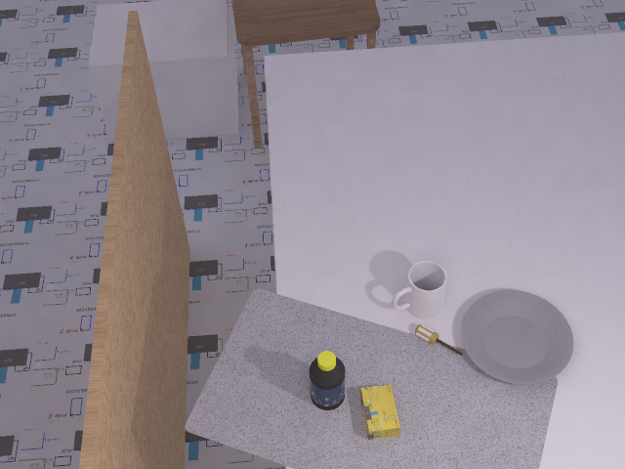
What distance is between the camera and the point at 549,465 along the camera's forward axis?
1.389m

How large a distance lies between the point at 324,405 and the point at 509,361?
0.339 metres

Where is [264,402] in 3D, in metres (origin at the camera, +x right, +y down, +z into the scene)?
(-0.083, 0.289, 1.474)

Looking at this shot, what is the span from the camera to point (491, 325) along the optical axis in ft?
5.101

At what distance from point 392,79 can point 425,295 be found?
670 mm

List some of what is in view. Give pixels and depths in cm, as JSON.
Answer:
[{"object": "mug", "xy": [421, 299], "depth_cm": 152.6}, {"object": "bottle", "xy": [327, 381], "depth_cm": 139.3}]

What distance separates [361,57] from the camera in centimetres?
204.6

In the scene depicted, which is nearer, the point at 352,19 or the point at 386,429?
the point at 386,429

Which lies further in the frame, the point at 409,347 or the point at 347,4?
the point at 347,4

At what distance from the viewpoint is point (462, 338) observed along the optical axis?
1.517m

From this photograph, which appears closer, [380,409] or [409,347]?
[380,409]

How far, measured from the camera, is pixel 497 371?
1.482 meters

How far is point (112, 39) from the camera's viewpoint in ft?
9.000

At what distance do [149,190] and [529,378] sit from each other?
952 mm

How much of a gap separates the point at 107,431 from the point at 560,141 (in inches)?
44.04

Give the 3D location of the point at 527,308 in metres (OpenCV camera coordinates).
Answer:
(0.396, 0.135, 1.568)

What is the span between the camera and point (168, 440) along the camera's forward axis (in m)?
1.962

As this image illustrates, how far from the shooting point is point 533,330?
1546 mm
